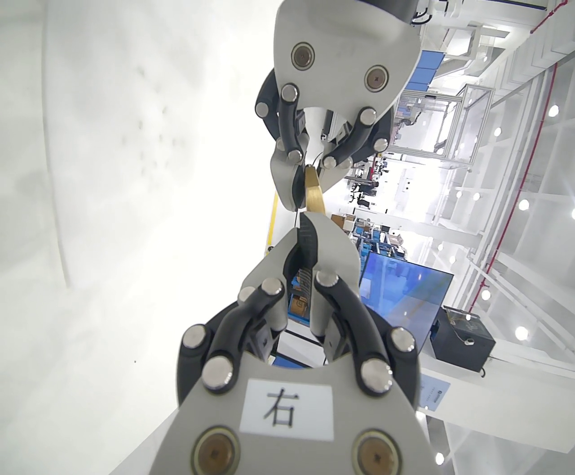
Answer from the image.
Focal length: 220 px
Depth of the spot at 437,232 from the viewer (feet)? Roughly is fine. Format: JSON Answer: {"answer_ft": 20}
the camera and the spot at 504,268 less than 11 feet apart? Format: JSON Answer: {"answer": false}
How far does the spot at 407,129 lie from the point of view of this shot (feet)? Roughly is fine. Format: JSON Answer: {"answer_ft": 10}
